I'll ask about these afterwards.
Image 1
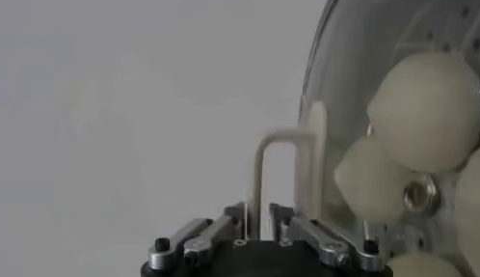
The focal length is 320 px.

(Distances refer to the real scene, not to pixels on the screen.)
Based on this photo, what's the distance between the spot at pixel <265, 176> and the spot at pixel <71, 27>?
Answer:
39.8 cm
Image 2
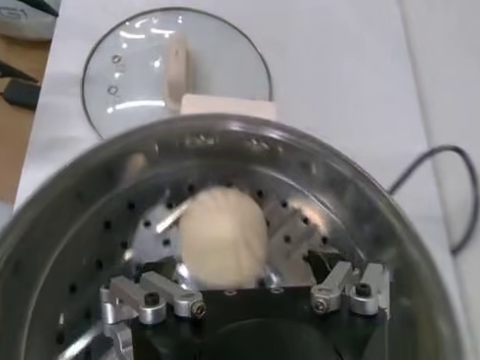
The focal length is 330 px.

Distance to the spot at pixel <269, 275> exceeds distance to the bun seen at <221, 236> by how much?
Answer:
3.9 cm
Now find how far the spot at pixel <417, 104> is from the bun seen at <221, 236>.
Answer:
41.1 cm
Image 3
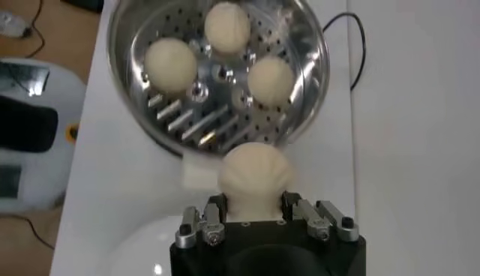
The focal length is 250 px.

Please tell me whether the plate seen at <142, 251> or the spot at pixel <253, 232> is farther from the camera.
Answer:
the plate seen at <142, 251>
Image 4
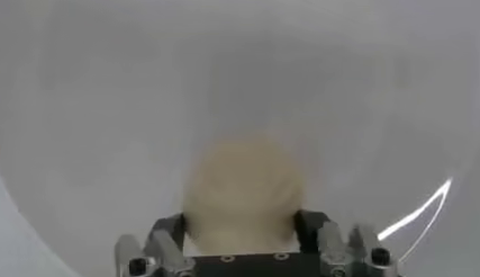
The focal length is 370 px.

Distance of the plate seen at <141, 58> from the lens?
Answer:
23.8 cm
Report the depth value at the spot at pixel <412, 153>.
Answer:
26.1 cm
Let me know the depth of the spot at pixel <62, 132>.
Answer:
22.9 cm
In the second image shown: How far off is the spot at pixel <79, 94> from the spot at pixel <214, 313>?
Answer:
42.5 cm
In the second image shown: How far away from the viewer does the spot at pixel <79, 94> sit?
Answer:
45.8 cm
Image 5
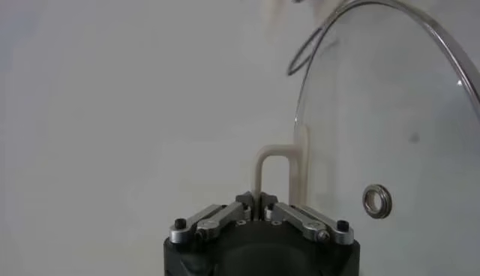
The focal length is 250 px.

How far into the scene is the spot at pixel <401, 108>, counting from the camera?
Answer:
34.6 cm
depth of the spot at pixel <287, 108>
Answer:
55.4 cm
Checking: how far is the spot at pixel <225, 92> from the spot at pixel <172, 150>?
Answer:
18.1 cm
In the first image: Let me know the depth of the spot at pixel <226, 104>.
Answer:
51.5 cm
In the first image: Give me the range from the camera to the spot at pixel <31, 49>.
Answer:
51.3 cm
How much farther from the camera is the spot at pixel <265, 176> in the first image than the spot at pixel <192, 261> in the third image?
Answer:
39.0 cm
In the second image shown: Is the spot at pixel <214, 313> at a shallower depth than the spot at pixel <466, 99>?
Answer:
yes
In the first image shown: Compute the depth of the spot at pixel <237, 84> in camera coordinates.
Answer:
51.8 cm
